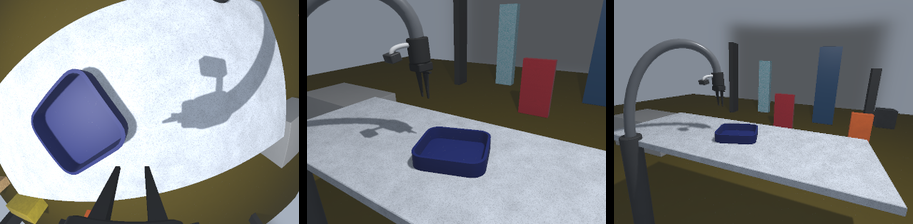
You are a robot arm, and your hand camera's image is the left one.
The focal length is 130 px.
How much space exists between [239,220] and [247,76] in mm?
2697

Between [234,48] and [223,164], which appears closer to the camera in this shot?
[234,48]

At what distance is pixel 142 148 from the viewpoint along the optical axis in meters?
0.288

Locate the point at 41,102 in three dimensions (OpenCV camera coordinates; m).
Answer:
(-0.239, -0.024, 0.216)

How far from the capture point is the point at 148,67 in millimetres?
255

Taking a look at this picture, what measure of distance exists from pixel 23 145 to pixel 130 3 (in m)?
0.542

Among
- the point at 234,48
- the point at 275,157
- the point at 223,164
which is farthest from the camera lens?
the point at 275,157

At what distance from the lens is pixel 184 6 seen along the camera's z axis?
0.746ft

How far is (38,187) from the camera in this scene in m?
0.317

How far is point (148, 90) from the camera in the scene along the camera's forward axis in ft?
0.866

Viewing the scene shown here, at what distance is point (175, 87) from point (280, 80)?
0.391m

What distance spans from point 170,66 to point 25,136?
18.85 inches

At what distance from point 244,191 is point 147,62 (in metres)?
1.883

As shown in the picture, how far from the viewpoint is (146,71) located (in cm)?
25.6

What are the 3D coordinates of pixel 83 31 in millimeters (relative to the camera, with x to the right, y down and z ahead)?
(-148, -190, 231)

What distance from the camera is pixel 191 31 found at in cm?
24.1

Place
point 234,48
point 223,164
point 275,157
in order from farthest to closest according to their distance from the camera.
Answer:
point 275,157
point 223,164
point 234,48

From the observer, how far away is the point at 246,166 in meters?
1.031

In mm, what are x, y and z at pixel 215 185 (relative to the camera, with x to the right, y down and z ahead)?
(699, 747, 1054)

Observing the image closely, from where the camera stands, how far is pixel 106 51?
244mm

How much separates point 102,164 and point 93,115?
0.130 meters
